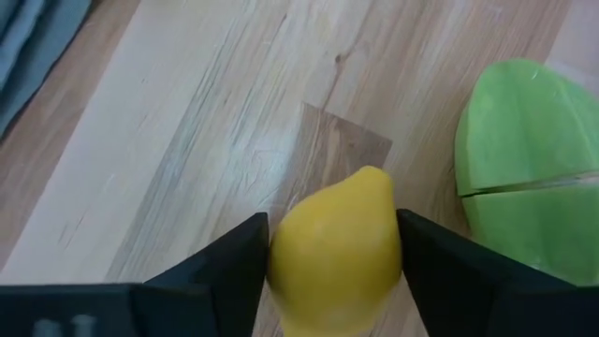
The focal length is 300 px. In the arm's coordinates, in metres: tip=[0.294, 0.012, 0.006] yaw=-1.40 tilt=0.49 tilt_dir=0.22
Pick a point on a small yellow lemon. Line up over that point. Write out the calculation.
Small yellow lemon: pixel (336, 253)
Spot straight below the gripper: (330, 224)
Error right in the image ≈ 0.001 m
Error up in the image ≈ -0.008 m
Image right, in the arm's axes = (cos(yaw), sin(yaw)) = (cos(-1.40), sin(-1.40)) = (0.170, -0.985)
Image up, in the arm's axes = (-sin(yaw), cos(yaw)) = (0.985, 0.170)
Move = error right × image right + error up × image up = 0.001 × (0.170, -0.985) + (-0.008) × (0.985, 0.170) = (-0.008, -0.002) m
Goal = tip + move = (0.294, 0.012) + (-0.008, -0.002) = (0.286, 0.010) m
Length of the move = √((-0.008)² + (-0.002)²) = 0.008 m
Lined up to begin with (within 0.02 m)? 0.008 < 0.02, so yes
